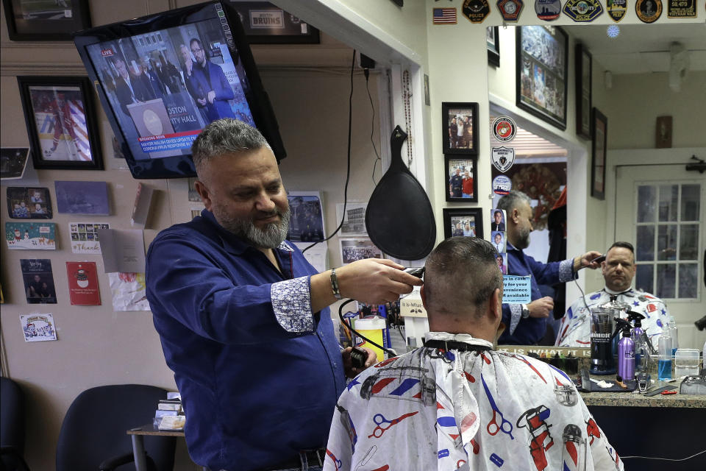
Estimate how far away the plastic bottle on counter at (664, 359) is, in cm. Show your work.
Edge pixels: (665, 331), (664, 381)
Physical span ≈ 20.6 cm
Apparent span = √((665 − 664)² + (381 − 331)²) = 50 px
Focal length ≈ 500 px
Distance = focal length × physical span ÷ apparent span = 500 × 20.6 ÷ 50 = 206.0 cm
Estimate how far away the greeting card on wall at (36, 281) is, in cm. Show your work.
Edge pixels: (35, 259), (42, 303)
Physical span ≈ 25.0 cm
Apparent span = √((42 − 35)² + (303 − 259)²) = 45 px
Distance = focal length × physical span ÷ apparent span = 500 × 25.0 ÷ 45 = 277.8 cm
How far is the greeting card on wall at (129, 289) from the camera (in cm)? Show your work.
Edge pixels: (108, 274), (149, 310)
Physical span ≈ 29.5 cm
Apparent span = √((149 − 108)² + (310 − 274)²) = 55 px
Distance = focal length × physical span ÷ apparent span = 500 × 29.5 ÷ 55 = 268.2 cm
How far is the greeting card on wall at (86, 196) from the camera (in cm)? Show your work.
Edge pixels: (56, 198), (110, 198)
Physical span ≈ 29.4 cm
Apparent span = 110 − 56 = 54 px
Distance = focal length × physical span ÷ apparent span = 500 × 29.4 ÷ 54 = 272.2 cm
